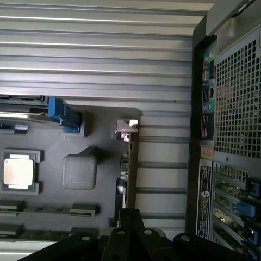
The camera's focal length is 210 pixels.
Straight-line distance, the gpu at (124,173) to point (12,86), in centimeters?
22.2 centimetres

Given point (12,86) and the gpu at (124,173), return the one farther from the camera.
Point (12,86)

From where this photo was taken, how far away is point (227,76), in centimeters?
25.8 centimetres

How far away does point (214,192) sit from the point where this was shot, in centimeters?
31.7 centimetres

